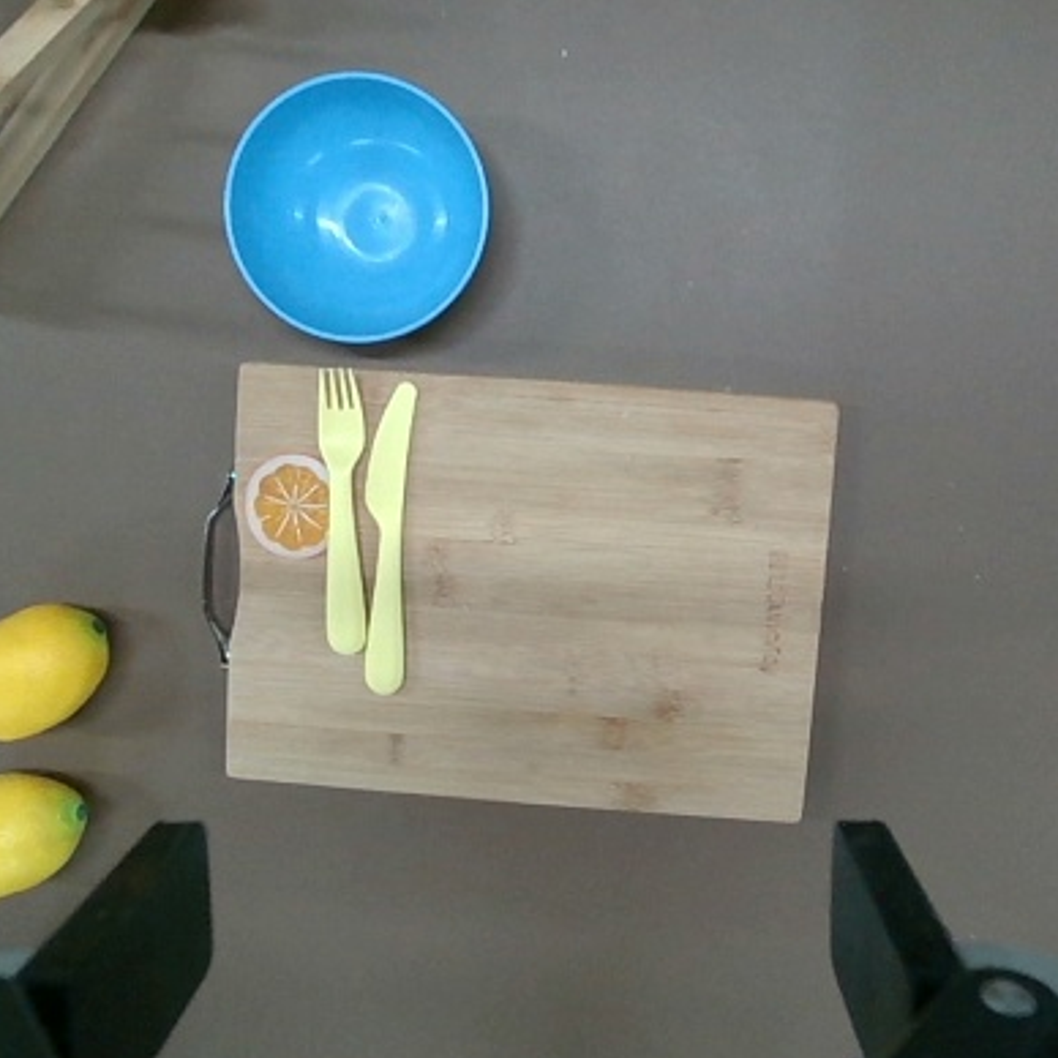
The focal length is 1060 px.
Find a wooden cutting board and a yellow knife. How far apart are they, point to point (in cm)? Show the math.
Wooden cutting board: at (620, 543), depth ≈ 57.9 cm
Yellow knife: at (383, 489), depth ≈ 57.7 cm
Gap across the image ≈ 13.3 cm
Depth gap = 57.9 - 57.7 = 0.2 cm
Total distance = sqrt(gap across the image^2 + depth gap^2) = sqrt(13.3^2 + 0.2^2) = 13.3 cm
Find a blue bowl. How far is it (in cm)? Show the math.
Location: (353, 194)
Edges: (355, 72), (355, 342)
Span in the image = 342 - 72 = 270 px
Physical span ≈ 13.4 cm
Distance from the camera = focal length * physical span / span in the image = 1060 * 13.4 / 270 = 52.6 cm
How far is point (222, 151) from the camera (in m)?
0.580
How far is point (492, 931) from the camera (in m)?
0.613
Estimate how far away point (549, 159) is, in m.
0.575
